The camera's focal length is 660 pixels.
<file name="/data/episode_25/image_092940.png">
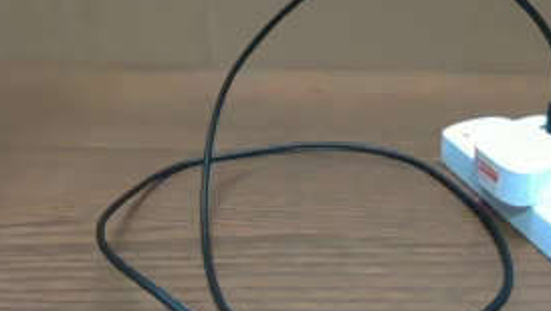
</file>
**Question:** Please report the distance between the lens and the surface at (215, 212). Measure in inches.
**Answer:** about 17.3 inches

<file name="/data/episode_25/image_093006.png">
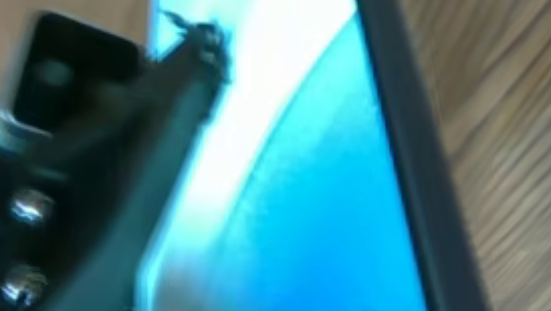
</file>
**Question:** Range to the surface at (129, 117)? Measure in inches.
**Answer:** about 5.5 inches

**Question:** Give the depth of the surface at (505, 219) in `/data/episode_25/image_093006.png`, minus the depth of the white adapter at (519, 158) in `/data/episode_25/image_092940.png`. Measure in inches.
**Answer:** -2.7 inches

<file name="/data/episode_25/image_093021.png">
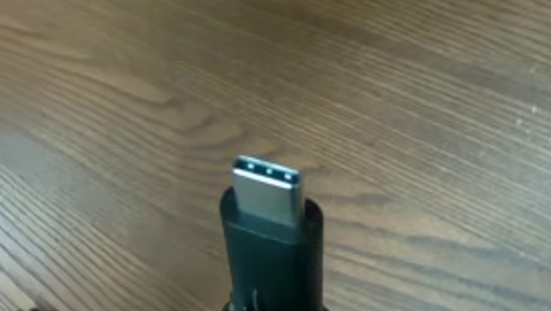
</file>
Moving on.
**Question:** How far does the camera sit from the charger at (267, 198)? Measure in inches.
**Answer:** about 3.2 inches

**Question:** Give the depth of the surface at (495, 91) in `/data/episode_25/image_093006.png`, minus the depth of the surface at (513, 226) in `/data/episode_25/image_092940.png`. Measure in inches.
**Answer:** -4.4 inches

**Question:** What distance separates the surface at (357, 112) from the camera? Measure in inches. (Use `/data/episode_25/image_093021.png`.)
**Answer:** about 16.4 inches

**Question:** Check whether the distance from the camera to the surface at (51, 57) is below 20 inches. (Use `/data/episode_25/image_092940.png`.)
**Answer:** no

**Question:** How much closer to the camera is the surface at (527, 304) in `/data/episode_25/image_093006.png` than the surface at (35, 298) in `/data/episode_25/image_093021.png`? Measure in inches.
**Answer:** 9.3 inches

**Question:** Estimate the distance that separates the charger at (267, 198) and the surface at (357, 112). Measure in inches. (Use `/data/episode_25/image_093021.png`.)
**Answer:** about 13.4 inches

